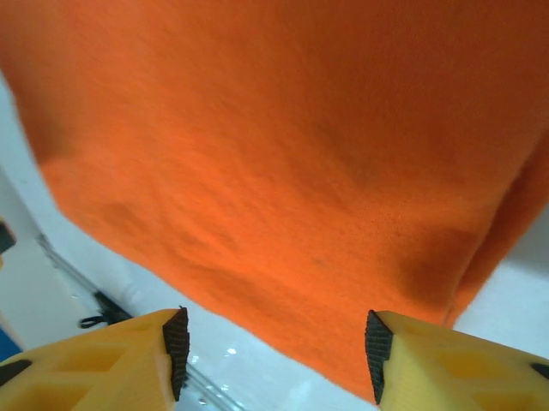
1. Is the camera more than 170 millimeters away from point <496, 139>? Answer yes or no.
no
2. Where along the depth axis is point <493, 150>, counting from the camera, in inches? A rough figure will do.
It's about 3 inches away.
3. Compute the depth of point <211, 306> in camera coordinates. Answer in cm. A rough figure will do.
About 18 centimeters.
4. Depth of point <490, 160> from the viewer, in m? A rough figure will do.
Estimated at 0.07 meters.
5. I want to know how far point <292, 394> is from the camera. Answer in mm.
Depth: 232 millimeters.
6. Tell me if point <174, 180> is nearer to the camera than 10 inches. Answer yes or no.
yes
